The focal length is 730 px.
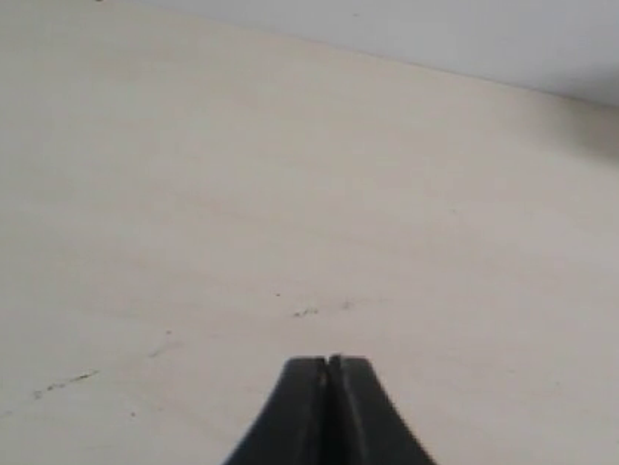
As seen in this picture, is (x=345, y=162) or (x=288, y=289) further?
(x=345, y=162)

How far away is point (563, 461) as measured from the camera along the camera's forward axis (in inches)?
13.00

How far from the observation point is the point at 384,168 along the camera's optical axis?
0.51 meters

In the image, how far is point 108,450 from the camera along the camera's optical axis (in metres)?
0.30

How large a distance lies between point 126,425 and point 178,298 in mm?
79

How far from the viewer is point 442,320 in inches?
15.36

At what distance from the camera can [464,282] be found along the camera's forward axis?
0.42 metres

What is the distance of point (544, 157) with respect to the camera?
55.7cm

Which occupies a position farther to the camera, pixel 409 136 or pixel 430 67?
pixel 430 67

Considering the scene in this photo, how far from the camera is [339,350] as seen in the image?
1.187 ft

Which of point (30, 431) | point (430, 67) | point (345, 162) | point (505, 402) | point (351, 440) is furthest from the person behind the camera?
point (430, 67)

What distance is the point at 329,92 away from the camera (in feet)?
1.91

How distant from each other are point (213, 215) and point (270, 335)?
0.10 meters

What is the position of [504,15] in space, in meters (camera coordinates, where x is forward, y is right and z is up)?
(0.612, 0.165, 0.184)

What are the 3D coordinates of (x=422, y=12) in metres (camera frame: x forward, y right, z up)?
(0.618, 0.097, 0.188)

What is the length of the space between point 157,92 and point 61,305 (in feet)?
0.74

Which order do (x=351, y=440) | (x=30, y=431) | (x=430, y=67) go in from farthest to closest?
(x=430, y=67) → (x=30, y=431) → (x=351, y=440)

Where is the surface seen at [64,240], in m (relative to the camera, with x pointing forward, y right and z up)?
(0.390, -0.129, -0.004)

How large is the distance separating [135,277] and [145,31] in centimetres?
30.6

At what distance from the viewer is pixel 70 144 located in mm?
460

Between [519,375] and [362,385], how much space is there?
0.28 meters

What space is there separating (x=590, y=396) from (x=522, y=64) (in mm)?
361
